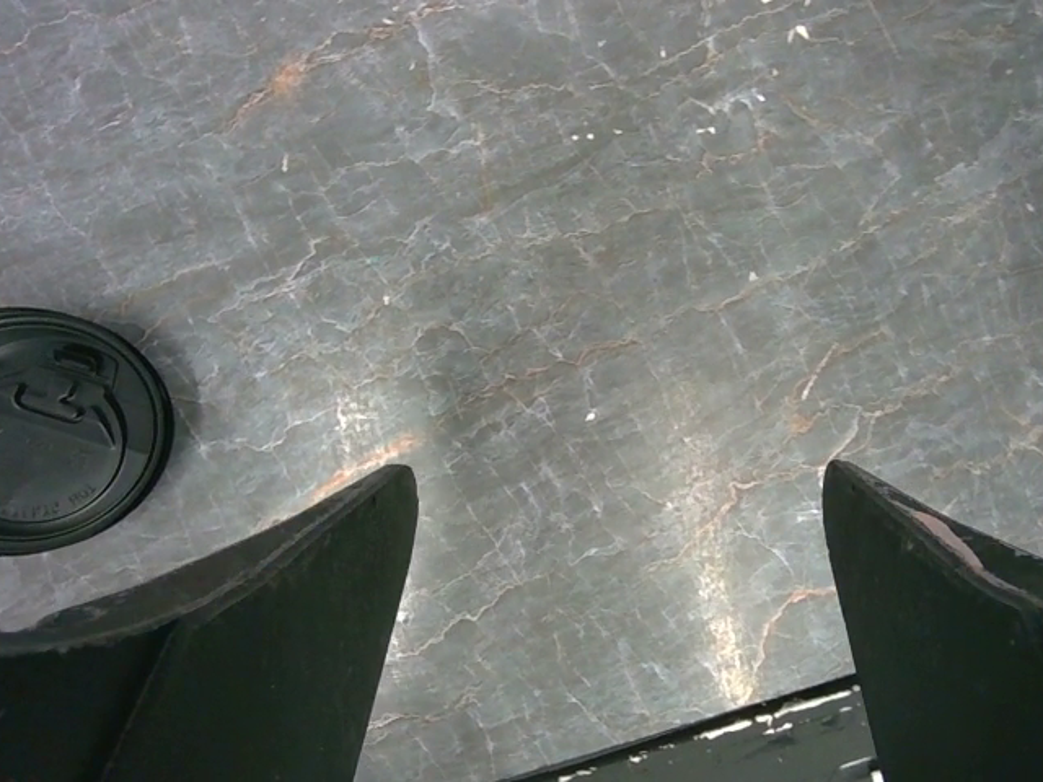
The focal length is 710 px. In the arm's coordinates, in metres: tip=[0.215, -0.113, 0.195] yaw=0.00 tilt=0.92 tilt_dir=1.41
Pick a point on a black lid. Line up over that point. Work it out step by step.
Black lid: pixel (46, 395)
Spot straight below the gripper: (539, 443)
Offset right in the picture ~ -0.194 m
Offset up in the picture ~ 0.023 m
Picture right, in the arm's axes = (cos(yaw), sin(yaw)) = (cos(0.00), sin(0.00)) = (1.000, 0.000)
Picture up, in the arm's axes = (-sin(yaw), cos(yaw)) = (0.000, 1.000)
Move = offset right * picture right + offset up * picture up = -0.194 * (1.000, 0.000) + 0.023 * (0.000, 1.000) = (-0.194, 0.023) m
Target = tip + move = (0.215, -0.113) + (-0.194, 0.023) = (0.021, -0.090) m
Distance to move = sqrt((-0.194)**2 + 0.023**2) = 0.195 m
Lined up before the move (within 0.02 m)? 0.195 >= 0.02, so no
